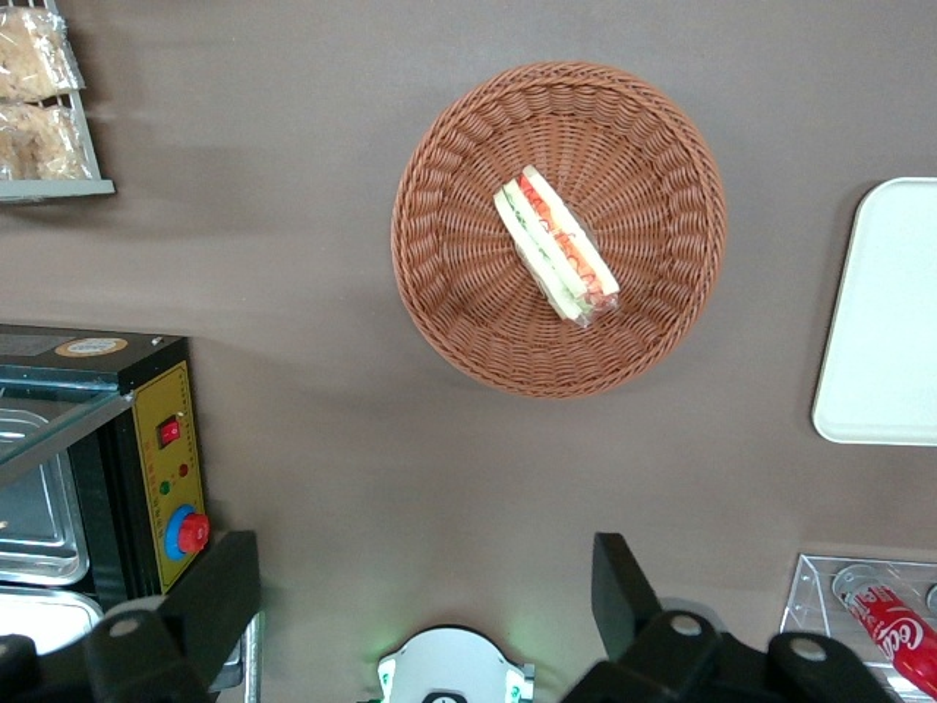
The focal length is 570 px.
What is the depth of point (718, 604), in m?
0.677
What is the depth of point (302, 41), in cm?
51.4
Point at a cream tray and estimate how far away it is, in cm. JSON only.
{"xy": [886, 314], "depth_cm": 55.5}
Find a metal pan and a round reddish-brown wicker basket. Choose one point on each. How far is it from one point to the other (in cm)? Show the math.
Metal pan: at (41, 520), depth ≈ 56.9 cm
Round reddish-brown wicker basket: at (441, 176), depth ≈ 51.8 cm
Difference across the image ≈ 52.3 cm
Depth difference = 56.9 − 51.8 = 5.1 cm
Distance = √(difference across the image² + depth difference²) = √(52.3² + 5.1²) = 52.5 cm
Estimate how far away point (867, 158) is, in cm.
51.2
